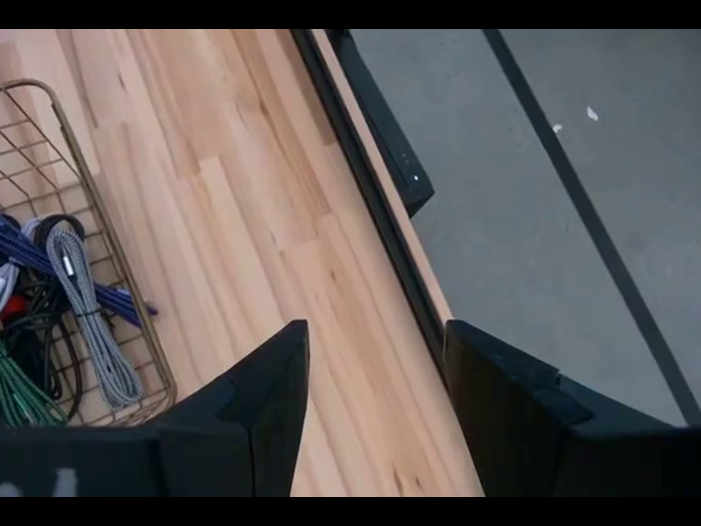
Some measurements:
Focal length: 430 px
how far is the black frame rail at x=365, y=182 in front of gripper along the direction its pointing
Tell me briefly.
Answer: Still 0.385 m.
